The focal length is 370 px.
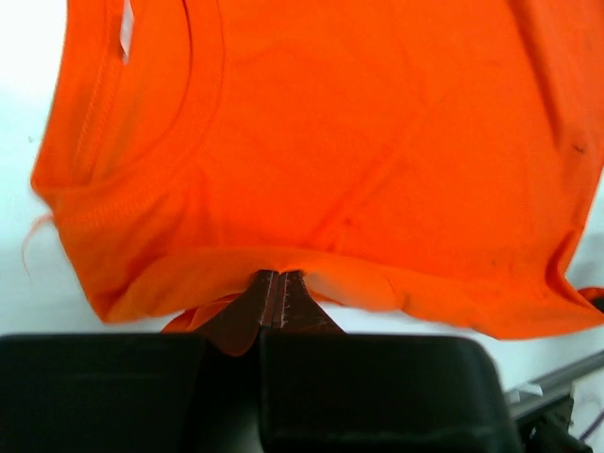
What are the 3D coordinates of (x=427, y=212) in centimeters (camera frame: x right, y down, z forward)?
(12.1, -1.6, 34.0)

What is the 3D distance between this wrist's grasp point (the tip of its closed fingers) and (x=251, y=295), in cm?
4.3

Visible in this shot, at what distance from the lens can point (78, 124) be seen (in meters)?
0.200

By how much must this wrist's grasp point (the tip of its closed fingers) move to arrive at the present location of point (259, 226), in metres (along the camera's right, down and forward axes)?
(-0.020, -0.020, 0.116)

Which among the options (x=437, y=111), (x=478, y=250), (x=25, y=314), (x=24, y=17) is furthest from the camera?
(x=478, y=250)

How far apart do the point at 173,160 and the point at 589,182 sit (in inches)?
19.54

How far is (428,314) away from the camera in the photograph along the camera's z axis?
0.350 meters

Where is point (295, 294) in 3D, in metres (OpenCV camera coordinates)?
(0.000, 0.019, 0.107)

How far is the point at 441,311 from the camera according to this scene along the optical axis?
353mm

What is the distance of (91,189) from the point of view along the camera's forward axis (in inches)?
8.10

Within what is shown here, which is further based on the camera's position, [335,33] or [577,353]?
[577,353]

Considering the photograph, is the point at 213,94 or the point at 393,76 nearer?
the point at 213,94

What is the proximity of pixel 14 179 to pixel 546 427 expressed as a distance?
0.658 metres

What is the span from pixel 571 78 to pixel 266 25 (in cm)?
36.2

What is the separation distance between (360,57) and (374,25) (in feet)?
0.089

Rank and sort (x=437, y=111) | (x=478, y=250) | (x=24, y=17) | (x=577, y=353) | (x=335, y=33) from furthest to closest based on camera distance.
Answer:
(x=577, y=353) > (x=478, y=250) > (x=437, y=111) > (x=335, y=33) > (x=24, y=17)

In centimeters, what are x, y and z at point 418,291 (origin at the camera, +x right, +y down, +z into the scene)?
(11.2, 5.5, 33.4)

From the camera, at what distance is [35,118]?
19.2cm

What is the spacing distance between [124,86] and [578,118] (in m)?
0.471

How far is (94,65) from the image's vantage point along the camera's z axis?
0.198 metres

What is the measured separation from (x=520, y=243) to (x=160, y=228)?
0.385 metres

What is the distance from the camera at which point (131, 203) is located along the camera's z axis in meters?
0.219

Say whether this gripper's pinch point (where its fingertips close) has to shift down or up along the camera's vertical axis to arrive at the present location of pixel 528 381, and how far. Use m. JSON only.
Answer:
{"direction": "down", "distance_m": 0.189}

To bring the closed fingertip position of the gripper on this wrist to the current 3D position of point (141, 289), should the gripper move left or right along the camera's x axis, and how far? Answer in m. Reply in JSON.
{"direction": "left", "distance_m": 0.087}

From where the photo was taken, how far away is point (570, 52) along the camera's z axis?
1.293ft

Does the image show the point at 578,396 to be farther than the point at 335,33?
Yes

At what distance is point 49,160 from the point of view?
198 millimetres
